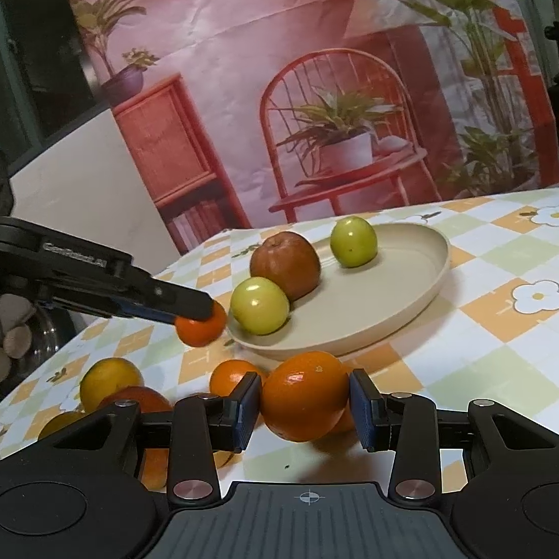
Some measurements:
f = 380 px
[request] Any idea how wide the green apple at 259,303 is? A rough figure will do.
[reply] 4 cm.
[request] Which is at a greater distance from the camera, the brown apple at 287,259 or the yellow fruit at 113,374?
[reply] The brown apple.
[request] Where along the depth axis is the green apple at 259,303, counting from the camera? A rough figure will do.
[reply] 29 cm.
